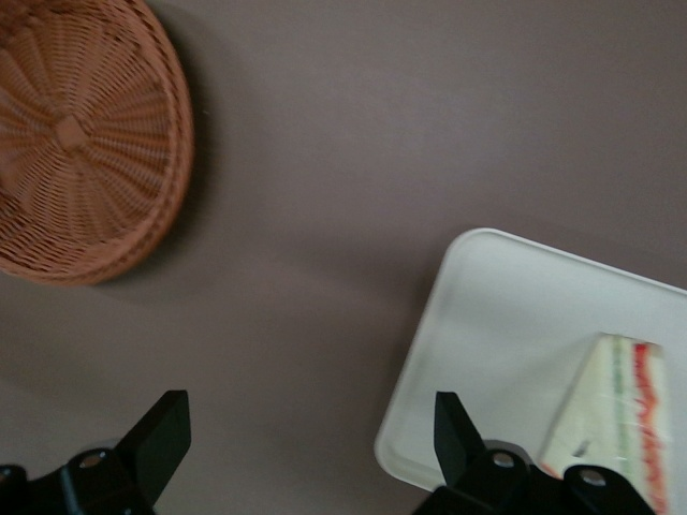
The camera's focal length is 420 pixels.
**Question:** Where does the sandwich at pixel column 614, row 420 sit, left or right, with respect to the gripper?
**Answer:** right

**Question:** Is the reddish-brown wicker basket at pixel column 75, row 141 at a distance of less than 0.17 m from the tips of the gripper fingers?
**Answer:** No

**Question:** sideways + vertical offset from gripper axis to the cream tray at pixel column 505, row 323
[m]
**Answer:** right 0.16 and down 0.04

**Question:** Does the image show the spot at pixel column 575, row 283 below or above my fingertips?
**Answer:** Above

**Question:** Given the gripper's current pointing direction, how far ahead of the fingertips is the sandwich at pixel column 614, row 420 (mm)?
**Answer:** 194

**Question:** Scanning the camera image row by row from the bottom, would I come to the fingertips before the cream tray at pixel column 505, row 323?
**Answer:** Yes

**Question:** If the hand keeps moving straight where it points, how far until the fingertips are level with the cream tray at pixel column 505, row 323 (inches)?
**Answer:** 8

